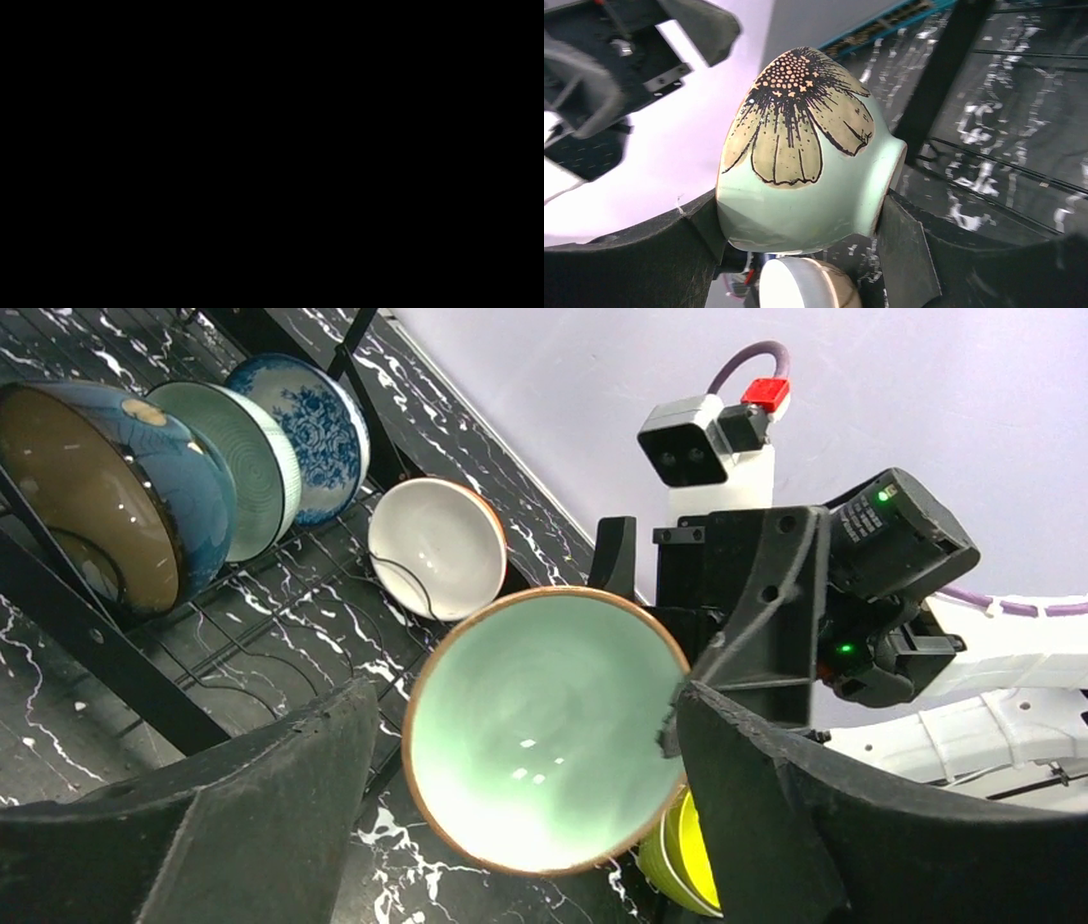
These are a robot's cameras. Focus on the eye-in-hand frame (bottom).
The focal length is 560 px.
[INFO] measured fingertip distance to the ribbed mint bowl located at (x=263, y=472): 0.264 m.
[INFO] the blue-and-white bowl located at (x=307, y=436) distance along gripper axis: 0.299 m.
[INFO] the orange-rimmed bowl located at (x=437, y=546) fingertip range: 0.338 m.
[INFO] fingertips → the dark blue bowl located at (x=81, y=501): 0.258 m.
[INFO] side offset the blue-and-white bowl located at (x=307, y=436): Left: 0.172 m.
